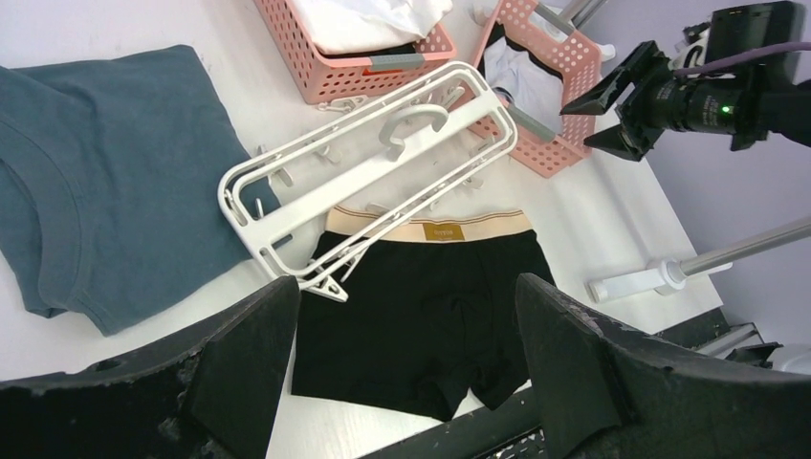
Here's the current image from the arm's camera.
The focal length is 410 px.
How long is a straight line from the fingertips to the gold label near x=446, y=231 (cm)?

about 37.0 centimeters

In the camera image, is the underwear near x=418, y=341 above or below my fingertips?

below

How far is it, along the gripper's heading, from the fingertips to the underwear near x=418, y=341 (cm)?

about 10.7 centimeters

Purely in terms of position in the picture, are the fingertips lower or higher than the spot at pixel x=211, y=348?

higher

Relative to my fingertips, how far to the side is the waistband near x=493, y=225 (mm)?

right by 113 millimeters

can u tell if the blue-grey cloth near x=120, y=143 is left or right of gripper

left

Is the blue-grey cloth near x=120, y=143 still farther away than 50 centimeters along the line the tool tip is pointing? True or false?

false

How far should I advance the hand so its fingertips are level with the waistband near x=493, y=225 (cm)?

about 27.7 centimeters

